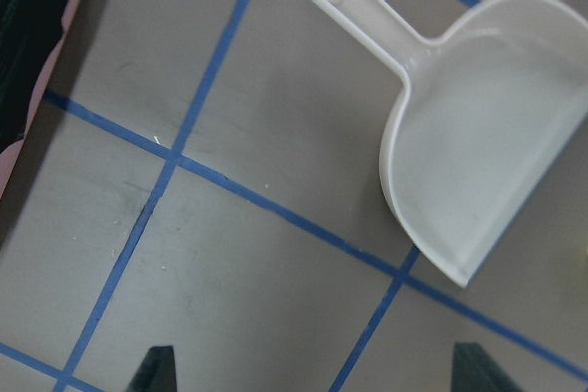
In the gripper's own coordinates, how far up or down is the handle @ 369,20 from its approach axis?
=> It's 15.4 centimeters up in the gripper's frame.
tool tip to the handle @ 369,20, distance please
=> I'd put it at 26.3 centimeters.
